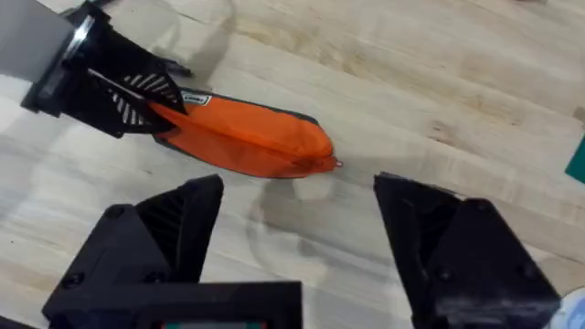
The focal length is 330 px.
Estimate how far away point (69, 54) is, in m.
0.269
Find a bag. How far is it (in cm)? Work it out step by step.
Position in the image: (242, 132)
Opposite edges: (169, 120), (335, 158)
Span in pixels = sqrt((335 - 169)^2 + (158 - 120)^2) = 170 px
Real span: about 18.7 cm
Distance = focal length * real span / span in pixels = 330 * 18.7 / 170 = 36.3 cm
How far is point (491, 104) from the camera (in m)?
0.448
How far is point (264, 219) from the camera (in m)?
0.441
